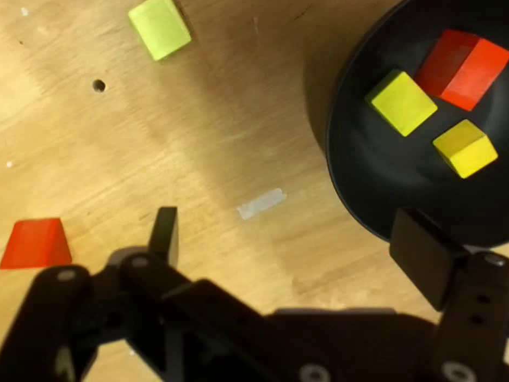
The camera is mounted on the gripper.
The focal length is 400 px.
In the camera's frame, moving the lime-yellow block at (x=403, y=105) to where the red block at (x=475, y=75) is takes 36 mm right, 15 mm up and 20 mm back.
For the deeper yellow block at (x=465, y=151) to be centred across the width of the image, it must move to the left.
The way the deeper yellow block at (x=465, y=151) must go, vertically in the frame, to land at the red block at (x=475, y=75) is up.
